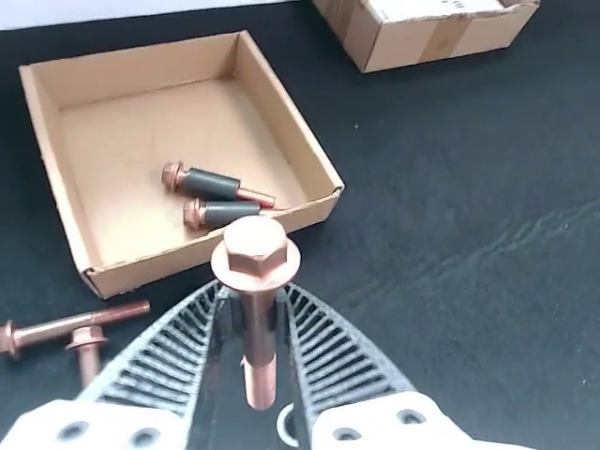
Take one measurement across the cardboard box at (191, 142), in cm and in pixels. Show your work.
True size ~ 15.8 cm
Edges: (51, 185), (297, 110)
Size in pixels = sqrt((297 - 51)**2 + (185 - 110)**2) = 257 px
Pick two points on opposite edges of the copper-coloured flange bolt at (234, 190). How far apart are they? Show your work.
True size ~ 7.7 cm
Edges: (161, 172), (275, 201)
Size in pixels = sqrt((275 - 161)**2 + (201 - 172)**2) = 118 px
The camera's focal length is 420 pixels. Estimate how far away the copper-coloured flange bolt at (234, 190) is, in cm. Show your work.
Distance = focal length * true size / size in pixels = 420 * 7.7 / 118 = 27.4 cm
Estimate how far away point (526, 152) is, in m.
0.378
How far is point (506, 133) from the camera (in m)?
0.385
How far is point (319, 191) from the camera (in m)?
0.285
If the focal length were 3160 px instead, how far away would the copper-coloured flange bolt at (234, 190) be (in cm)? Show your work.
Distance = focal length * true size / size in pixels = 3160 * 7.7 / 118 = 206.2 cm
